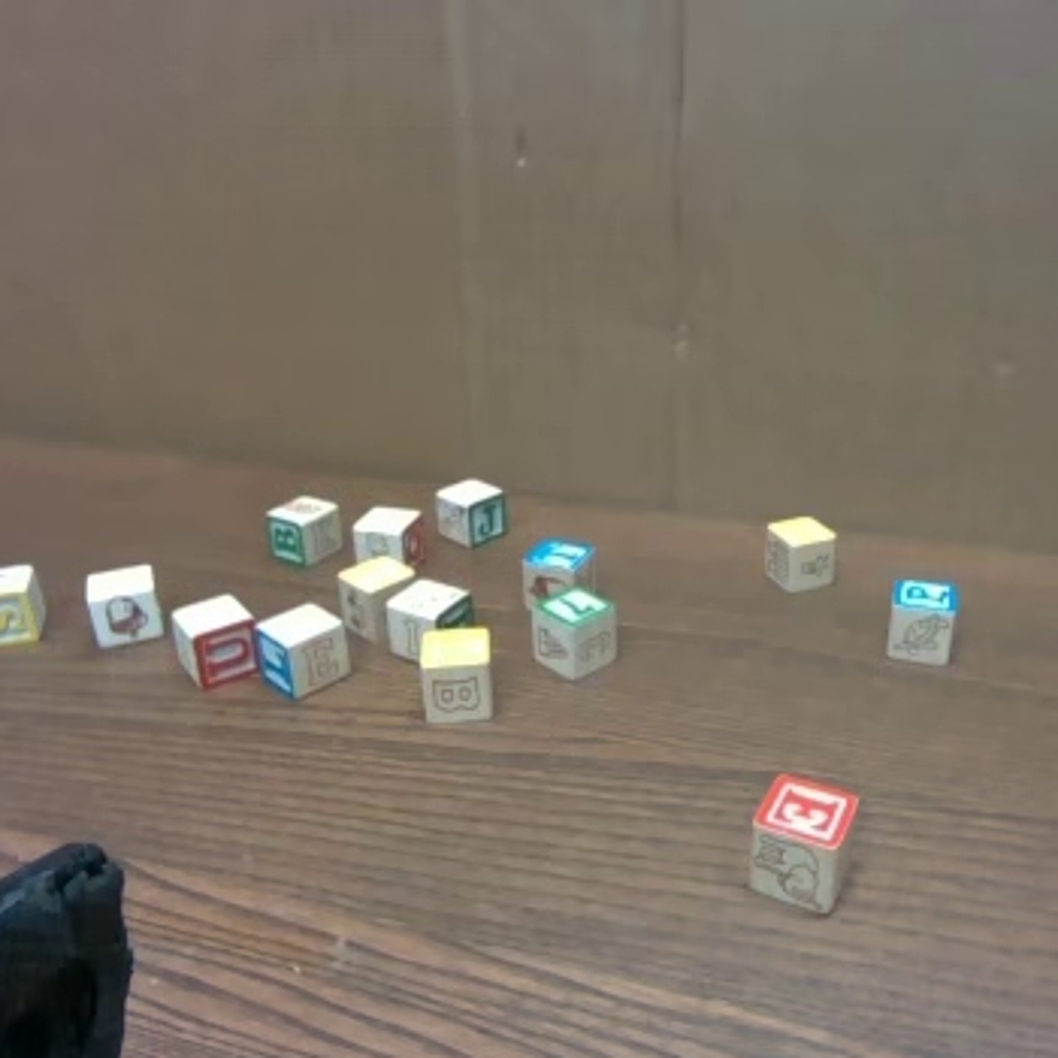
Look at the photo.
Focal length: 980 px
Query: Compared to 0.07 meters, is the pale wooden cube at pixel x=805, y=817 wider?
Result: No.
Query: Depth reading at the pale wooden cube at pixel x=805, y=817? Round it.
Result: 0.33 meters.
